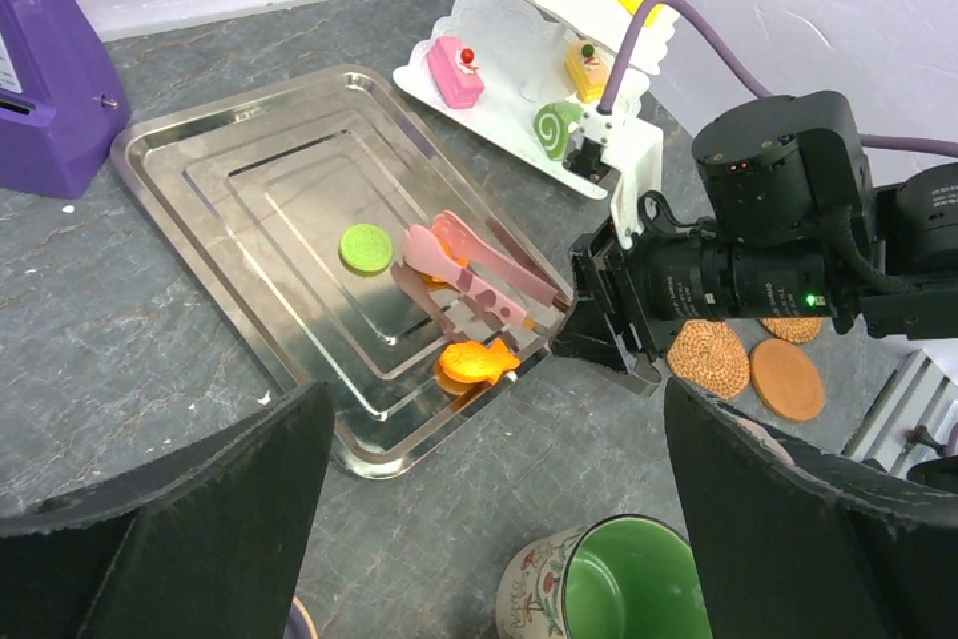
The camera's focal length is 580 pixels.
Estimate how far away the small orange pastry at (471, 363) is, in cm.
48.7
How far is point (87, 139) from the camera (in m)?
0.41
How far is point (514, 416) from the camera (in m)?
0.47
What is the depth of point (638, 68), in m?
0.49
